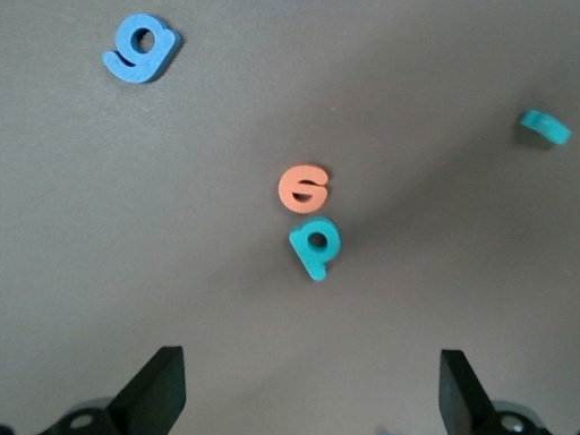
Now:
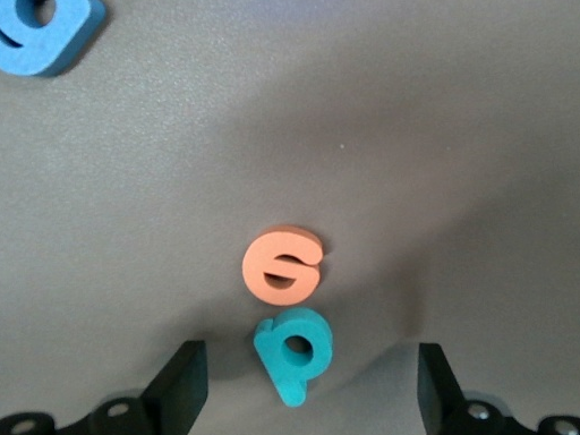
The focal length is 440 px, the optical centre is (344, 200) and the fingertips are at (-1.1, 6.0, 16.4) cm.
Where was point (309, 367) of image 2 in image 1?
[326, 253]
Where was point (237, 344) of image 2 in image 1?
[278, 243]
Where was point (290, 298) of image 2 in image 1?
[310, 208]
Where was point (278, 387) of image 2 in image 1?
[307, 268]
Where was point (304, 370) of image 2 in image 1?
[323, 255]
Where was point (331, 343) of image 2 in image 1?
[338, 236]
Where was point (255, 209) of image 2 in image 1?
[283, 153]
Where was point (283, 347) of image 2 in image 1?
[308, 241]
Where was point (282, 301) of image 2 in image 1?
[305, 210]
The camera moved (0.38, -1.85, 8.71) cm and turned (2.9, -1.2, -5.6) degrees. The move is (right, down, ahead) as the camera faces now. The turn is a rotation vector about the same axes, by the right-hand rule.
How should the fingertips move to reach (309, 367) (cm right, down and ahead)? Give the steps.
In image 1: (326, 253)
Lens distortion: small
Corrected for the turn = (326, 253) rotated by (-2.9, 1.2, 5.6) degrees = (329, 274)
Disparity in y = 274 - 367 = -93 px
Pixels from centre = 274 - 200 = 74 px
Depth = (focal length * move down - pixels from centre * move ahead) / disparity = (440 * (-1.85) - 74 * 8.71) / (-93) = (-814 - 644.54) / (-93) = -1458.54 / (-93) = 15.7 cm
Right of the camera = (x - centre x) * depth / focal length = (309 - 344) * 15.7 / 440 = -1.2 cm
Down from the camera = (y - centre y) * depth / focal length = (367 - 200) * 15.7 / 440 = 6.0 cm
Offset = (right, down, depth) - fingertips = (-1.2, 6.0, 15.7) - (-1.1, 6.0, 16.4) = (-0.1, 0.0, -0.7) cm
Between the fingers? yes
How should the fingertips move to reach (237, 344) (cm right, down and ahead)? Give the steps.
In image 1: (278, 243)
Lens distortion: small
Corrected for the turn = (278, 243) rotated by (-2.9, 1.2, 5.6) degrees = (282, 259)
Disparity in y = 259 - 344 = -85 px
Pixels from centre = 259 - 200 = 59 px
Depth = (focal length * move down - pixels from centre * move ahead) / disparity = (440 * (-1.85) - 59 * 8.71) / (-85) = (-814 - 513.89) / (-85) = -1327.89 / (-85) = 15.6 cm
Right of the camera = (x - centre x) * depth / focal length = (237 - 344) * 15.6 / 440 = -3.8 cm
Down from the camera = (y - centre y) * depth / focal length = (344 - 200) * 15.6 / 440 = 5.1 cm
Offset = (right, down, depth) - fingertips = (-3.8, 5.1, 15.6) - (-1.1, 6.0, 16.4) = (-2.7, -0.9, -0.8) cm
Between the fingers? maybe
